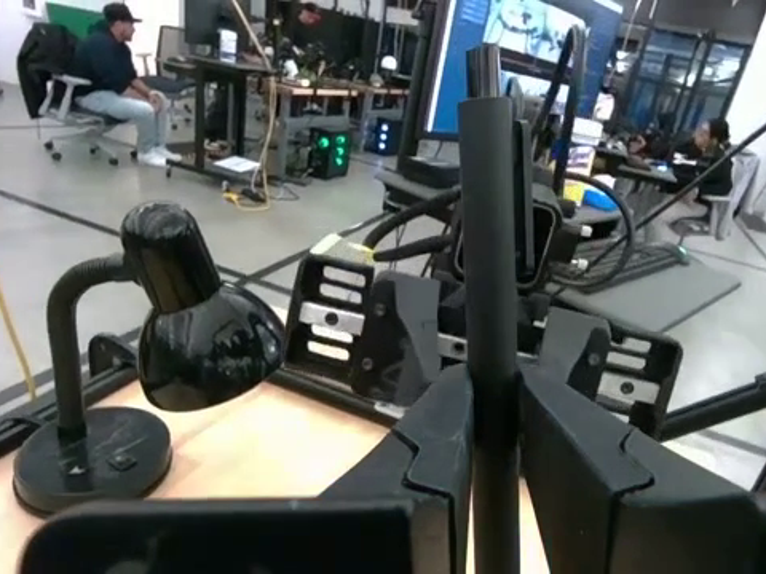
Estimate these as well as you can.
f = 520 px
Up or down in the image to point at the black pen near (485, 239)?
Up.
